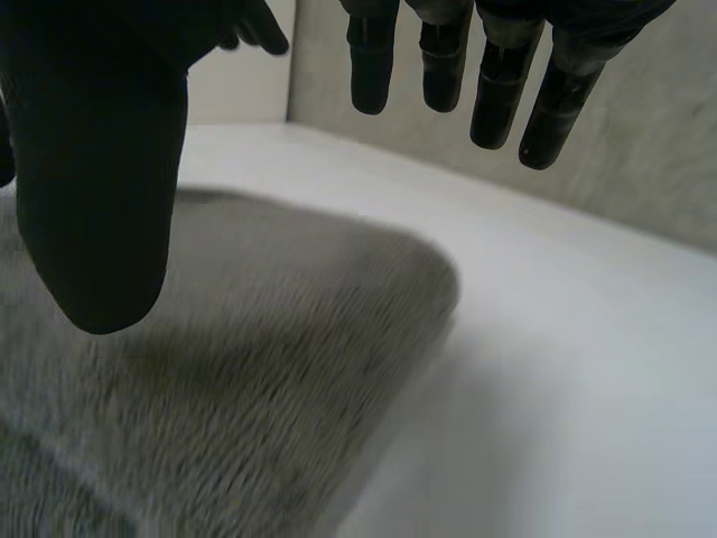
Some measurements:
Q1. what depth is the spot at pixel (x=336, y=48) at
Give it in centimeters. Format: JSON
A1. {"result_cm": 79.7}

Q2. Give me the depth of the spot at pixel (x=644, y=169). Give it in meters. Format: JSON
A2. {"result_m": 0.539}

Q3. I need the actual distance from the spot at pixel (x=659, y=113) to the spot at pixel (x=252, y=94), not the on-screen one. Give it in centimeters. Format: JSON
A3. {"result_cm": 64.4}

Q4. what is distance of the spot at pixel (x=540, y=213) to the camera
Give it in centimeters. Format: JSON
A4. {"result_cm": 56.7}

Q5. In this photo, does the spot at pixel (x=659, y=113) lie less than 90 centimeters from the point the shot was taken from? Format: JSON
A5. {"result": true}

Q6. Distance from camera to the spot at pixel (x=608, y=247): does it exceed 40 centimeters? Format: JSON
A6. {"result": true}

